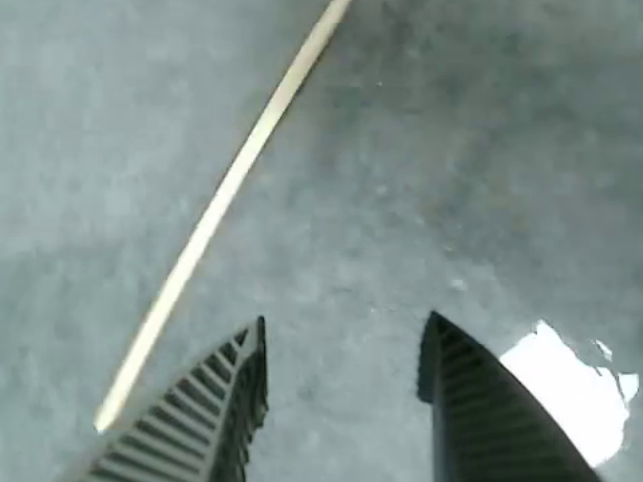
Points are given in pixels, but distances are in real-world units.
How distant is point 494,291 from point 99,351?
158 mm

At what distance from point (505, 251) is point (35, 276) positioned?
0.19 m

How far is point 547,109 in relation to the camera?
0.18 metres

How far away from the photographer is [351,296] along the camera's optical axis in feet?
0.70

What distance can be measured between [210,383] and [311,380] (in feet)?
0.39

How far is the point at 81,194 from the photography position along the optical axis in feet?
0.78

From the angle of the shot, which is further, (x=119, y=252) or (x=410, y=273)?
(x=119, y=252)

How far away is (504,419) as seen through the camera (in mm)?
98

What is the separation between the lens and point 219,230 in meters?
0.22

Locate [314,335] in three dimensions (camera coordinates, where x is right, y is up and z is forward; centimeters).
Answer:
(-0.3, -3.4, 21.9)

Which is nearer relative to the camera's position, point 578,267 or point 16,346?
point 578,267

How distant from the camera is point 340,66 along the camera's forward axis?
0.20 m

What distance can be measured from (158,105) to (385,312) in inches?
4.38

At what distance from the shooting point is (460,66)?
0.621 feet

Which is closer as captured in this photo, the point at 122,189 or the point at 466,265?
the point at 466,265

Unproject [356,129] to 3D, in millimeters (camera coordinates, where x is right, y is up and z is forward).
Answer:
(12, 37, 201)

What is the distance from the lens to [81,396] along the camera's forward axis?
0.26 metres

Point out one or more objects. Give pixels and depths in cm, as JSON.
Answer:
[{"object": "loose chopstick", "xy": [231, 190], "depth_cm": 21.8}]
